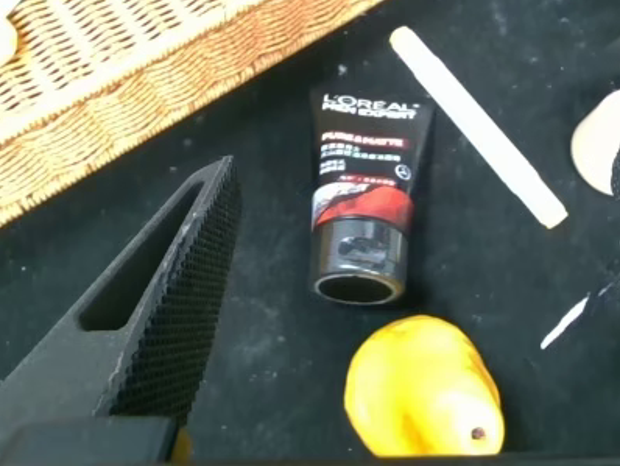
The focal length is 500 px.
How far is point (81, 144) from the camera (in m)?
0.256
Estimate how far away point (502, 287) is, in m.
0.283
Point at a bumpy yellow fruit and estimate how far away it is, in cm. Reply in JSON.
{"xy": [421, 395], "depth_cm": 19.8}
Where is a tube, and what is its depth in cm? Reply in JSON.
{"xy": [373, 131], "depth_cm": 28.4}
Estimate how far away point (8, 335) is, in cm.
25.0
